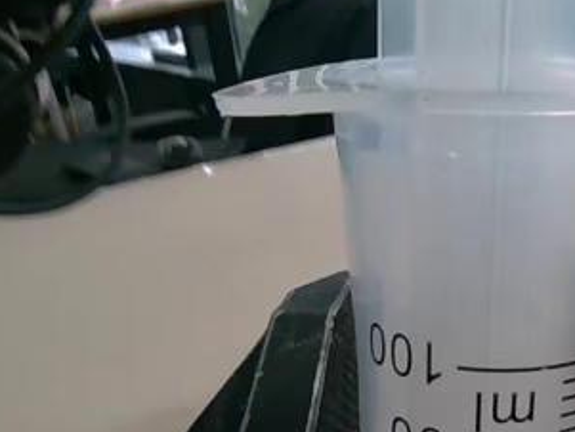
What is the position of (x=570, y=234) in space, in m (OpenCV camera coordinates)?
(0.027, 0.002, 0.070)

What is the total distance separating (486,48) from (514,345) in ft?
0.10

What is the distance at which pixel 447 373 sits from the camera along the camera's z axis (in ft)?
0.25

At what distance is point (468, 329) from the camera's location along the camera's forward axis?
7.3 centimetres

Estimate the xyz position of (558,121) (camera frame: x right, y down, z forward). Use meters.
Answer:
(0.025, -0.009, 0.068)

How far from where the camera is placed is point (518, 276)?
7.1 centimetres

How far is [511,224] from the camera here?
0.231 ft

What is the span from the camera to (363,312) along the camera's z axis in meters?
0.08

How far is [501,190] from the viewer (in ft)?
0.23

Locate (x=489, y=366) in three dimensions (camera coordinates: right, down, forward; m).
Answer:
(0.020, 0.015, 0.073)

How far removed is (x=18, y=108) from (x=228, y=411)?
7.61 inches

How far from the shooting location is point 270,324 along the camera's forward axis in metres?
0.08

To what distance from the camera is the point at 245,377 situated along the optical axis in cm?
7.3

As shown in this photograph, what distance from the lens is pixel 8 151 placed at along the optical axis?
9.74 inches
